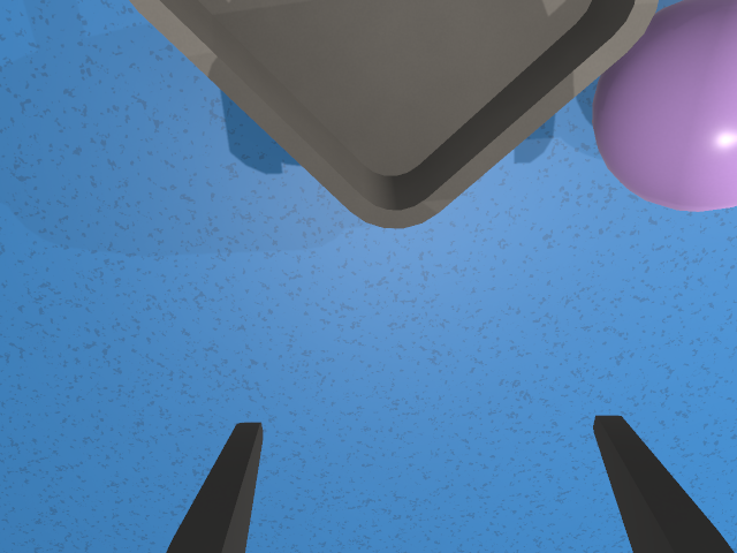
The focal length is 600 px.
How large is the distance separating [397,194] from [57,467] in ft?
0.772

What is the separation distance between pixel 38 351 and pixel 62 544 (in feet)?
0.445

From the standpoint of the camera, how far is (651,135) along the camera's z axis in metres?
0.174

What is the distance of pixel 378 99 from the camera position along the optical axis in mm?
220

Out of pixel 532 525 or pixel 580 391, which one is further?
pixel 532 525

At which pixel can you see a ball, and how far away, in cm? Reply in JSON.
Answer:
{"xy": [675, 108], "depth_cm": 16.7}

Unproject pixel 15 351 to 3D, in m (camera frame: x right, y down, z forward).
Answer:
(-0.163, 0.035, 0.276)

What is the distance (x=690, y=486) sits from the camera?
323 millimetres

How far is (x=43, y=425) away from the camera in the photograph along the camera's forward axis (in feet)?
0.977

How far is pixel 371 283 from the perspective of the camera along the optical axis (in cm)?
26.1

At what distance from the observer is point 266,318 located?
0.269m

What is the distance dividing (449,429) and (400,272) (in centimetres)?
9.4

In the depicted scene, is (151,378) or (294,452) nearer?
(151,378)

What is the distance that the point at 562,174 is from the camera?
0.237 m

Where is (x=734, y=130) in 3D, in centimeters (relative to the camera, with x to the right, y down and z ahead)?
(9.9, -4.0, 16.3)

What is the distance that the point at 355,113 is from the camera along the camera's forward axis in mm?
222

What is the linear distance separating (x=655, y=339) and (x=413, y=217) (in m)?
0.145

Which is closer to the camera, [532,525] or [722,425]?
[722,425]
